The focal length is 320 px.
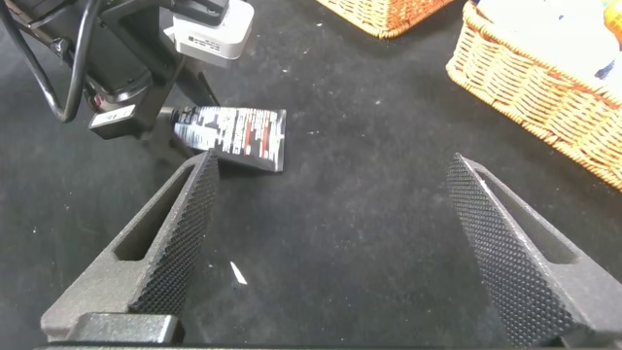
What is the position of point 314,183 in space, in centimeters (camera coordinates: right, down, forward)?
(0.5, 0.4, 27.9)

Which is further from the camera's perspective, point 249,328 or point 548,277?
point 249,328

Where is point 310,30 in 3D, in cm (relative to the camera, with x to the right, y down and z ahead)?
(0.2, -18.7, 39.8)

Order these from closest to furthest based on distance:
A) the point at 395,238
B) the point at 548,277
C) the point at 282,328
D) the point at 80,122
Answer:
the point at 548,277 < the point at 282,328 < the point at 395,238 < the point at 80,122

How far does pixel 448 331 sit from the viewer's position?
0.207 metres

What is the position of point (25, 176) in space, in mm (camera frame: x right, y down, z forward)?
(-293, -2, 324)

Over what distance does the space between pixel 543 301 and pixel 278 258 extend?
19.5cm

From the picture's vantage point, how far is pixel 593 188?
246 millimetres

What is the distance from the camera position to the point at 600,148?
0.239 m

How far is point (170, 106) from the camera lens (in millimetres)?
353

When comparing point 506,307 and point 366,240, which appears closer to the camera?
point 506,307

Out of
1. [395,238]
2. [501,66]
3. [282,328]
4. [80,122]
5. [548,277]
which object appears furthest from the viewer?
[80,122]

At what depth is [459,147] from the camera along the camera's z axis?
0.280 metres

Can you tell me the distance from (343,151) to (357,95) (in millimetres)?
72

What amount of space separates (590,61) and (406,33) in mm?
188

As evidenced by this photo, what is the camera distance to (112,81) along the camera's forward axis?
219mm

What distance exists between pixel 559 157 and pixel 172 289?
0.308 metres

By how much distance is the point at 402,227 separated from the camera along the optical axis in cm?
24.8

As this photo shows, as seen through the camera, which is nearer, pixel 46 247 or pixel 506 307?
pixel 506 307

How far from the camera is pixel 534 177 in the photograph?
0.842 feet

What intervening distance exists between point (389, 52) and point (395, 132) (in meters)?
0.116

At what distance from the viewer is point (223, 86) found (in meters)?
0.362
